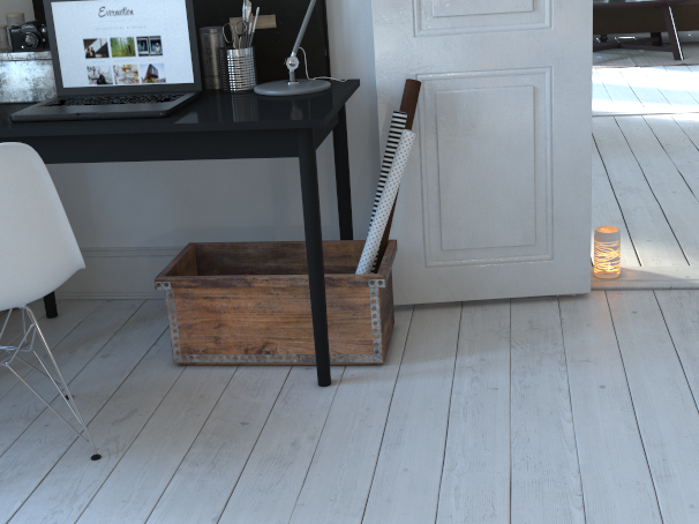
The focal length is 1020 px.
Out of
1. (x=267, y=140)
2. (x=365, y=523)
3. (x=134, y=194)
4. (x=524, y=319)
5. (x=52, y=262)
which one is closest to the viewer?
(x=365, y=523)

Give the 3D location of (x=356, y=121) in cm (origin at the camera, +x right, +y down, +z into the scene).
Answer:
(3, -46, 334)

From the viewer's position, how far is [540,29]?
10.1 feet

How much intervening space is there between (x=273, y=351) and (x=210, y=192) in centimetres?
76

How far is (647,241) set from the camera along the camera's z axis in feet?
12.7

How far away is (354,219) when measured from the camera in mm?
3454

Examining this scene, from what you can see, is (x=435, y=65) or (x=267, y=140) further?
(x=435, y=65)

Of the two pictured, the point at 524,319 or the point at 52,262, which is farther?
the point at 524,319

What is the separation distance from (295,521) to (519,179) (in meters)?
1.44

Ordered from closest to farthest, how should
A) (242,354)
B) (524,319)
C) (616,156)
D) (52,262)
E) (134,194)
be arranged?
1. (52,262)
2. (242,354)
3. (524,319)
4. (134,194)
5. (616,156)

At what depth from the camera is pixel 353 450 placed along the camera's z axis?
8.20 ft

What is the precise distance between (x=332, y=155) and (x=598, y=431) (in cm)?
135

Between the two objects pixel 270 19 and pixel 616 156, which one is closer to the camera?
pixel 270 19

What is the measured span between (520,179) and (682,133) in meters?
2.78

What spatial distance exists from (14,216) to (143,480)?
2.24 ft

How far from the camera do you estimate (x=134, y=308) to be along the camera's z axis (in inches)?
139

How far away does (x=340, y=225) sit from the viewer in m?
3.24

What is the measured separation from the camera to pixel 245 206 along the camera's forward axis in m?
3.50

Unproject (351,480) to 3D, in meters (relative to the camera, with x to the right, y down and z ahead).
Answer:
(0.00, 0.50, 2.37)

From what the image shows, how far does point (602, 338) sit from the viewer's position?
303cm

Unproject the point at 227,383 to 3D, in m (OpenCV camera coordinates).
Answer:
(-0.34, 0.34, 2.91)

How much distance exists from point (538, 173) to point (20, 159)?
64.5 inches

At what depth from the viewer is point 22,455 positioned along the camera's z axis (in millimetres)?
2594
